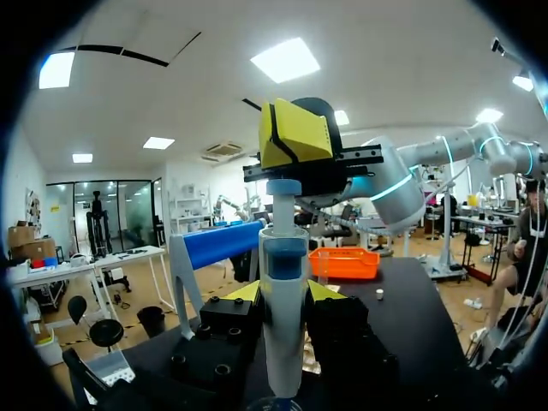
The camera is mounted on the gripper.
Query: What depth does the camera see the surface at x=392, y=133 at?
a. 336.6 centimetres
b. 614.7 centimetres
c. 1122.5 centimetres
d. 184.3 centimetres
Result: a
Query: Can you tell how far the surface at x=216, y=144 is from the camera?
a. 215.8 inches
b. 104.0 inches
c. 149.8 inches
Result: c
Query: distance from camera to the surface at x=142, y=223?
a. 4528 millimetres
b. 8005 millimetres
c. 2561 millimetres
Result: a
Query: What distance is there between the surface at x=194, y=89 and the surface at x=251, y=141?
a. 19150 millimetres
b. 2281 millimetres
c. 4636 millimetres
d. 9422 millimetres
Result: b
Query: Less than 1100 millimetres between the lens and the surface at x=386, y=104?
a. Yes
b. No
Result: b
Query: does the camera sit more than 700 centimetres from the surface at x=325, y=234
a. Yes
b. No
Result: b
